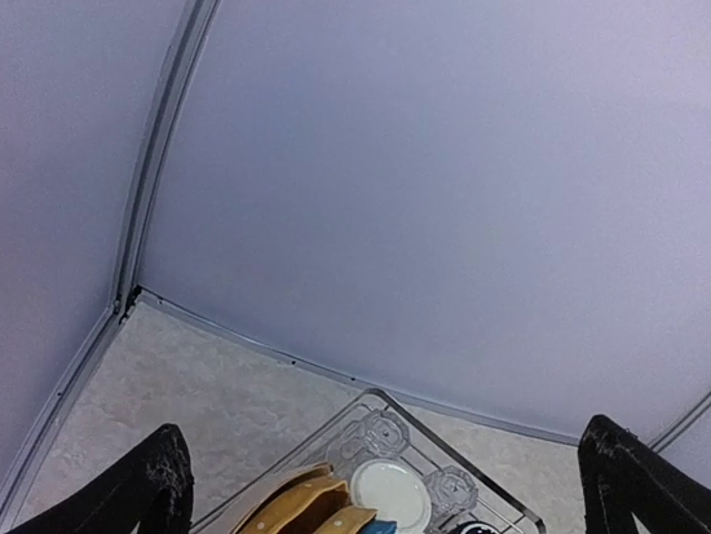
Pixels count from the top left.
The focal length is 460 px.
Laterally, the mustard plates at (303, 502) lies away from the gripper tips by 5.8 cm to the left.
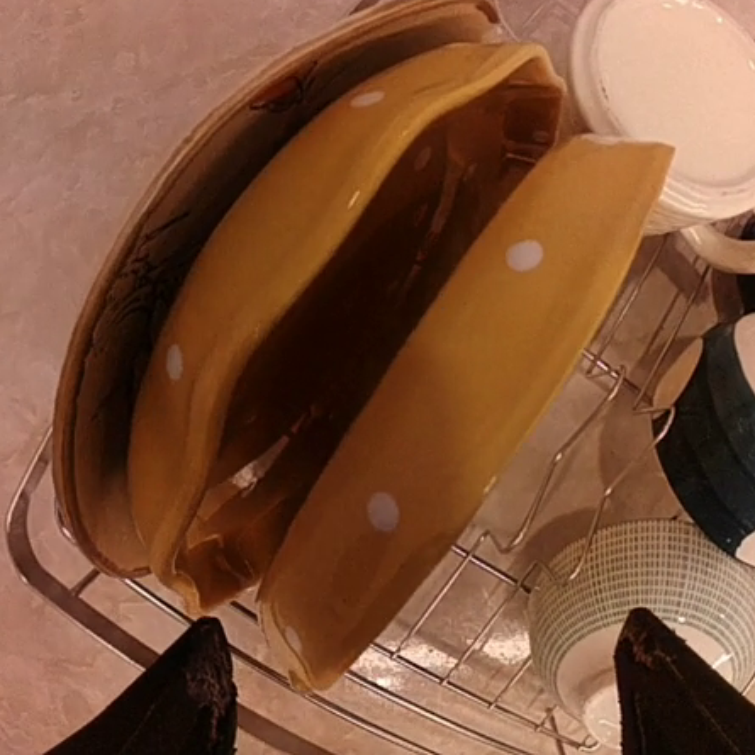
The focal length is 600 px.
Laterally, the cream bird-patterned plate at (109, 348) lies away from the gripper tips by 5.4 cm to the left.
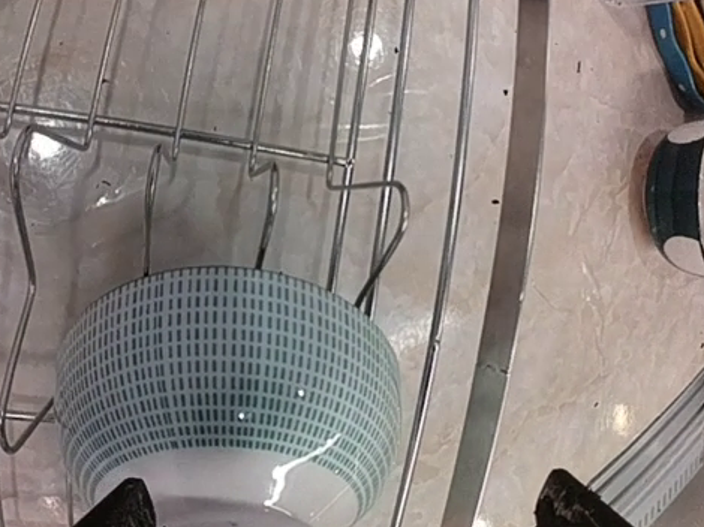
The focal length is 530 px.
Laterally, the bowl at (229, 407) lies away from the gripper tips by 2.5 cm to the left.
